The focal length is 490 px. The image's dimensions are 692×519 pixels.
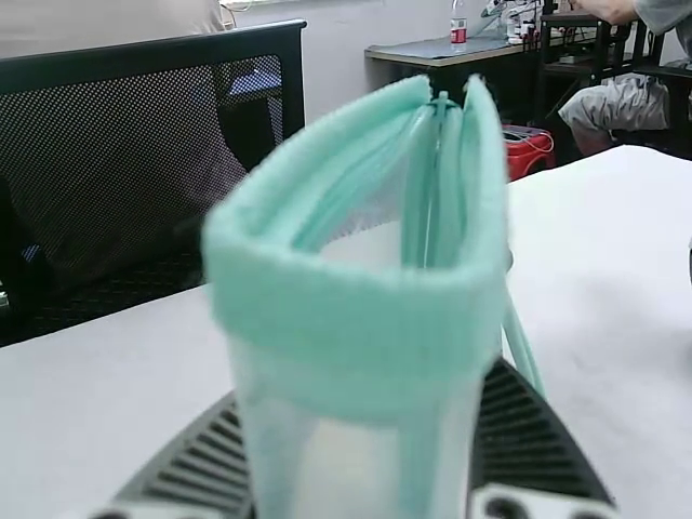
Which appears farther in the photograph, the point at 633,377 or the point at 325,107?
the point at 325,107

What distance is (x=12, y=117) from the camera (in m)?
0.476

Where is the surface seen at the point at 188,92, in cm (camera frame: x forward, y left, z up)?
(56.1, 18.0, 19.4)

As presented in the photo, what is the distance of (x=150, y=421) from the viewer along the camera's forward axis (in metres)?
0.316

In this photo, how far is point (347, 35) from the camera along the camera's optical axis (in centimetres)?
227.8

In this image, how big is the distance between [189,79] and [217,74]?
0.113 ft

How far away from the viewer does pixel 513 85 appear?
2.388 meters

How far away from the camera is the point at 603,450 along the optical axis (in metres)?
0.256

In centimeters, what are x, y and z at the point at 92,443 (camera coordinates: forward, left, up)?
(30.8, 16.0, -11.4)

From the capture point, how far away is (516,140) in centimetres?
180.6

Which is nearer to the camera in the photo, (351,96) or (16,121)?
(16,121)

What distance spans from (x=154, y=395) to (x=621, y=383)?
0.299 metres

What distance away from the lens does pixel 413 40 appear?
243.2cm

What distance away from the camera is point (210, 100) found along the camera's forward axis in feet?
1.916

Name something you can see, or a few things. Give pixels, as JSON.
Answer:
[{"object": "pouch", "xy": [357, 269]}]

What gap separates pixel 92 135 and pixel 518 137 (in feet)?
5.318

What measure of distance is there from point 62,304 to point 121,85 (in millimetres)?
292

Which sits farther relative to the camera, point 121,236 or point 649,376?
point 121,236
